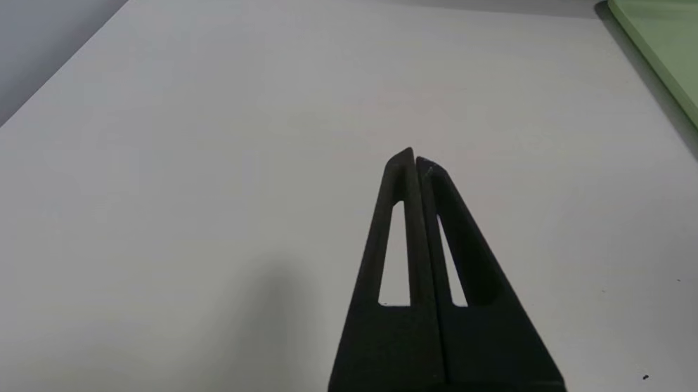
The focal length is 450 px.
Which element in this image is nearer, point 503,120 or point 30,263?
point 30,263

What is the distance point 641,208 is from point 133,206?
0.266 m

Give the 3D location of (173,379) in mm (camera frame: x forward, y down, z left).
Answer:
(175, 69, 65)

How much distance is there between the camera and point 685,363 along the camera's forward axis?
17.7cm

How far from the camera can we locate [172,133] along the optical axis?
0.899 ft

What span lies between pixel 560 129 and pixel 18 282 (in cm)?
29.9

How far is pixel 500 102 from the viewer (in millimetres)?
299

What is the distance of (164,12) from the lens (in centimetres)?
38.2

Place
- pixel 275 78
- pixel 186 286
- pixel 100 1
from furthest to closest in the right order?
pixel 100 1, pixel 275 78, pixel 186 286

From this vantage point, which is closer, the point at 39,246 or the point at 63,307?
the point at 63,307

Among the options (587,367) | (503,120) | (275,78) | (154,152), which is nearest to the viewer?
(587,367)

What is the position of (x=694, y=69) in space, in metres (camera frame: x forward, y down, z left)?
(0.328, -0.097, -0.267)

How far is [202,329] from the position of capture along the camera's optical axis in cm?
18.9

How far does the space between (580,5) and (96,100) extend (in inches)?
16.40

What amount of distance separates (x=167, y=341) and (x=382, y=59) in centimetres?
24.0

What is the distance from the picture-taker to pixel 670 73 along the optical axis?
1.018ft

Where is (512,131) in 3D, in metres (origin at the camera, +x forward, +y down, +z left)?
(0.278, -0.040, -0.103)

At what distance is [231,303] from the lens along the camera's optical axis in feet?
0.647

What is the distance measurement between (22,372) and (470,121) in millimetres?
253

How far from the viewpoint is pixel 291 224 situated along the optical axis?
0.744 ft

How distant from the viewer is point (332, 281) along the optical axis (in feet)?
0.671

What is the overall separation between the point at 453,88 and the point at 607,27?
18.6cm
